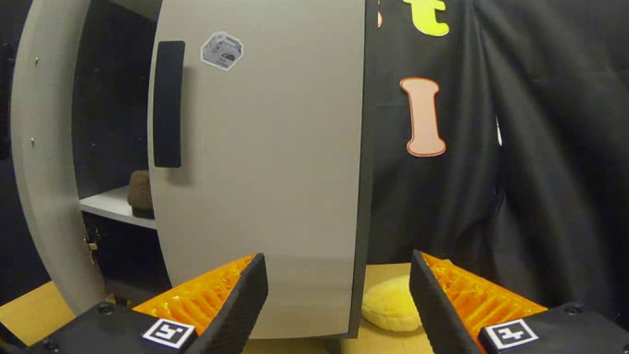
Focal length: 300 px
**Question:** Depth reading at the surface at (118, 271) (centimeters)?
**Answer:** approximately 51.0 cm

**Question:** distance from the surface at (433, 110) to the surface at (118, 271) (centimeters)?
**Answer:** approximately 113.2 cm

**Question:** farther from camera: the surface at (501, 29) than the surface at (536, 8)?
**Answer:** yes

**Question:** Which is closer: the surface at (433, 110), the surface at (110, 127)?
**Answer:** the surface at (110, 127)

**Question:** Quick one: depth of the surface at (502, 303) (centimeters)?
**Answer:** approximately 8.9 cm

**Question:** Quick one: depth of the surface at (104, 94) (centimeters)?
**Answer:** approximately 46.9 cm

